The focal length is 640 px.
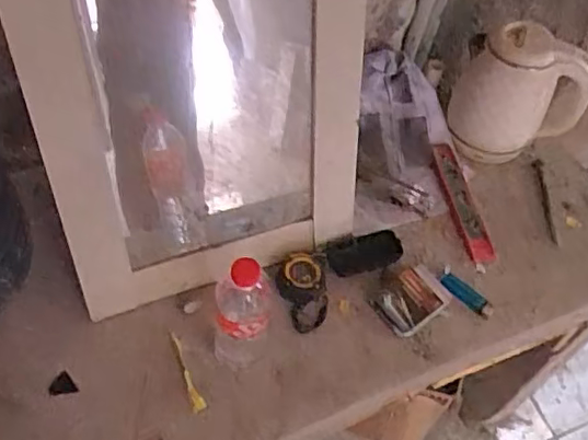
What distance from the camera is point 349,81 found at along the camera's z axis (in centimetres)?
82.9

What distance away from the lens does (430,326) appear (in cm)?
88.7

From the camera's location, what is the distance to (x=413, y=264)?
94.1 centimetres

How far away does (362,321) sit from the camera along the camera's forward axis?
2.923 ft

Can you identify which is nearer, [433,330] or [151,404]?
[151,404]

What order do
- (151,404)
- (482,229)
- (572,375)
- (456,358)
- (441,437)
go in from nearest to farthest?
(151,404) → (456,358) → (482,229) → (441,437) → (572,375)

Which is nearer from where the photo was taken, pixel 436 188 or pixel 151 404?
pixel 151 404

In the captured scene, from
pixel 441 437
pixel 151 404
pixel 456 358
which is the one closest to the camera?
pixel 151 404

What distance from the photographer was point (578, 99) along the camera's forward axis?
0.98m

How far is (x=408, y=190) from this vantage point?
1.01 metres

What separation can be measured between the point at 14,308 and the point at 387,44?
0.70 metres

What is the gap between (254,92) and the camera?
0.75 meters

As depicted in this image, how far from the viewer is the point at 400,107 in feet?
3.47

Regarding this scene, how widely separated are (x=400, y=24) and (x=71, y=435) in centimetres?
77.7

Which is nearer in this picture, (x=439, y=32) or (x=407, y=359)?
(x=407, y=359)

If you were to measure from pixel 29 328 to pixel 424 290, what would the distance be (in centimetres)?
53.2

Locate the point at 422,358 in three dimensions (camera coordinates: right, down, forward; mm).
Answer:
(172, 186, 866)

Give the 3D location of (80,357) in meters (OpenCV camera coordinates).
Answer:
(-0.268, 0.173, 0.799)

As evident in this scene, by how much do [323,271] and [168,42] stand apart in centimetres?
37.5

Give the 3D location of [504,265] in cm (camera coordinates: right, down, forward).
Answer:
(31.4, 6.8, 96.5)

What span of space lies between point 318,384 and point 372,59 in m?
0.52

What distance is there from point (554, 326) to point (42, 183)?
2.402ft

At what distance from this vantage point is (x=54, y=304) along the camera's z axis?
2.644ft
